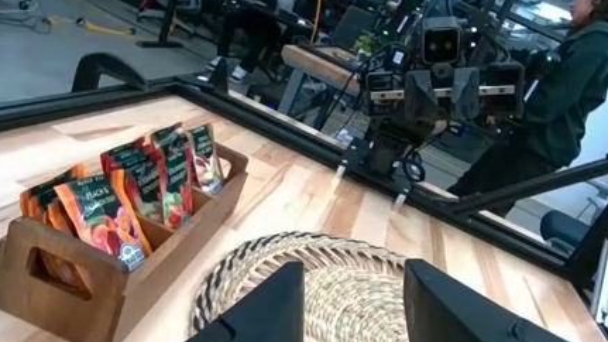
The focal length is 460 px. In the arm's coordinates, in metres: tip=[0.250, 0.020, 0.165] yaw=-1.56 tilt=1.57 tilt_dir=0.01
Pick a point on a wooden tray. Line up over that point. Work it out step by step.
Wooden tray: at (92, 321)
Spot straight below the gripper: below the image
Gap right in the image ≈ -0.090 m
Gap up in the image ≈ 0.126 m
Image right, in the arm's axes = (cos(yaw), sin(yaw)) = (cos(-1.56), sin(-1.56)) = (0.011, -1.000)
Image up, in the arm's axes = (-sin(yaw), cos(yaw)) = (1.000, 0.011)
Move = gap right × image right + gap up × image up = -0.090 × (0.011, -1.000) + 0.126 × (1.000, 0.011) = (0.125, 0.091) m
Target = tip + move = (0.250, 0.020) + (0.125, 0.091) = (0.375, 0.111) m
Length of the move = √(0.125² + 0.091²) = 0.155 m
Already lined up (within 0.02 m)? 0.155 ≥ 0.02, so no
